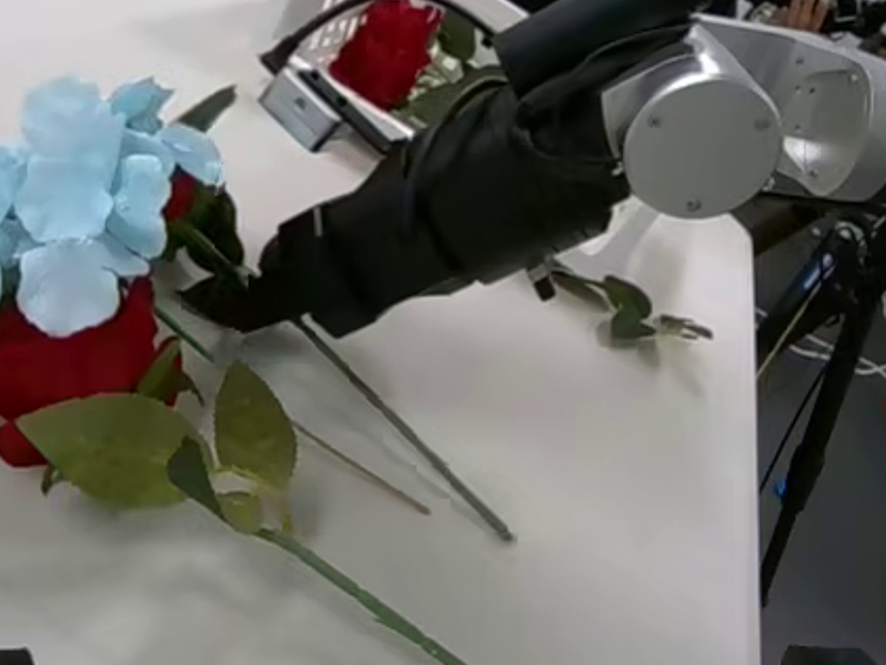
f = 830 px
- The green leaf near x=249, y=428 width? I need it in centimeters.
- 3.1 cm, roughly.
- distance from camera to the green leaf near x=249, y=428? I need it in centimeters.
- Somewhere near 34.0 cm.
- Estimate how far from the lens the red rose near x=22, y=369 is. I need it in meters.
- 0.313 m.
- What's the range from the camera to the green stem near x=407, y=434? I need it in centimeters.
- About 46.1 cm.
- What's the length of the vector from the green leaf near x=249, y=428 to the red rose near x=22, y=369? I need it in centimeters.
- The distance is about 9.0 cm.
